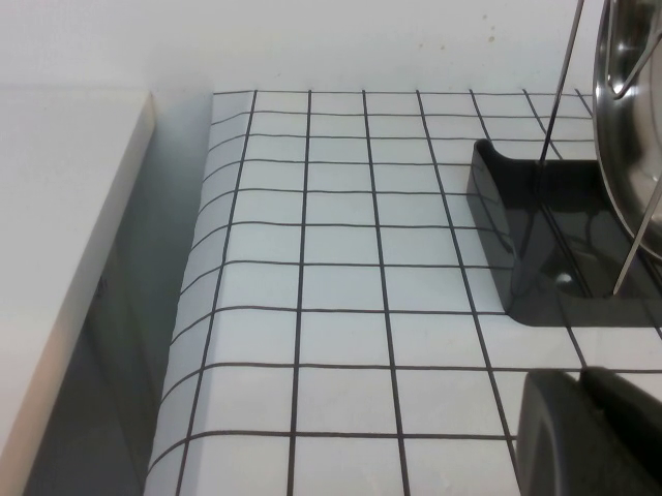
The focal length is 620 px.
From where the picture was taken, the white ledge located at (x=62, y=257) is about 39.3 cm away.
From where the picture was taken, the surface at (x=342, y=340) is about 34.0 cm away.
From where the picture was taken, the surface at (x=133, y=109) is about 56.2 cm away.
